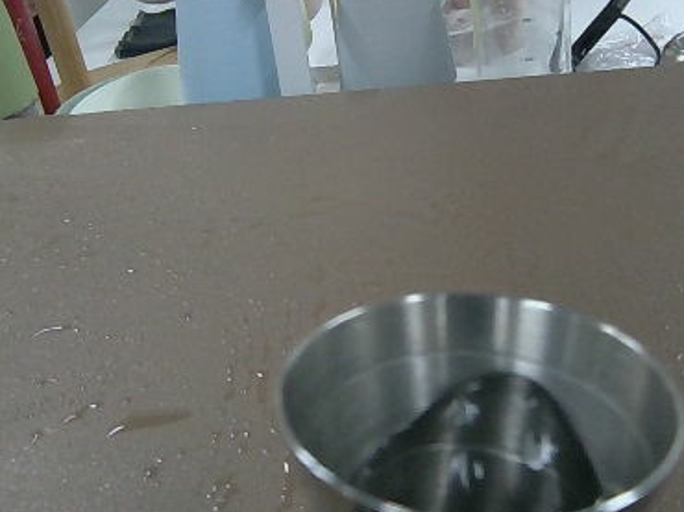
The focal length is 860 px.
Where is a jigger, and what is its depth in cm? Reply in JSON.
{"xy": [485, 440], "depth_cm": 21.1}
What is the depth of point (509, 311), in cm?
23.4
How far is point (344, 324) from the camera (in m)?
0.225
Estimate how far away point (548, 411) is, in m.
0.219
